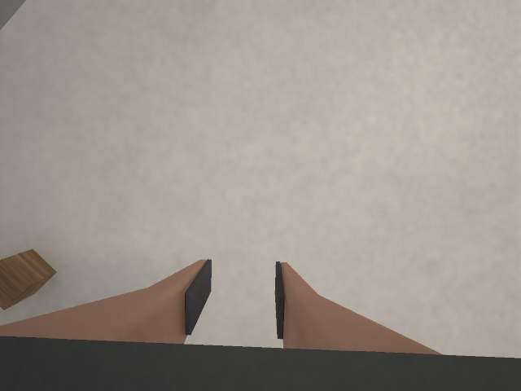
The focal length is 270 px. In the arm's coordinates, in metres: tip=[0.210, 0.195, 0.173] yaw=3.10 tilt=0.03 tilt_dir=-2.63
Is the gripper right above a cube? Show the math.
Cube: at (22, 277)
Spot straight below the gripper: (250, 234)
Offset right in the picture ≈ -0.152 m
Offset up in the picture ≈ -0.027 m
Picture right, in the arm's axes = (cos(yaw), sin(yaw)) = (cos(3.10), sin(3.10)) = (-0.999, 0.042)
Picture up, in the arm's axes = (-sin(yaw), cos(yaw)) = (-0.042, -0.999)
Move = offset right × picture right + offset up × picture up = -0.152 × (-0.999, 0.042) + (-0.027) × (-0.042, -0.999) = (0.153, 0.021) m
New position = tip + move = (0.210, 0.195) + (0.153, 0.021) = (0.363, 0.216) m
Length of the move = √(0.153² + 0.021²) = 0.154 m
Lined up (within 0.02 m)? 0.154 ≥ 0.02, so no
